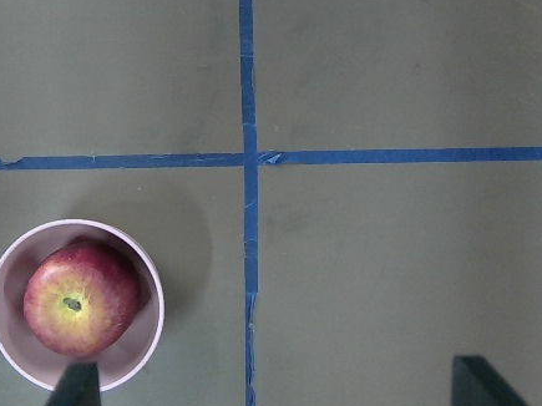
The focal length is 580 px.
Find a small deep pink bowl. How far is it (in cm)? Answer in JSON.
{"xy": [122, 359], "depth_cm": 40.5}
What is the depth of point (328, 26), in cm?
42.0
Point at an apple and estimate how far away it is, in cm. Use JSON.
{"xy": [81, 294], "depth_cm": 37.2}
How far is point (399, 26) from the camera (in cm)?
41.8
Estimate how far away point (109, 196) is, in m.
0.436
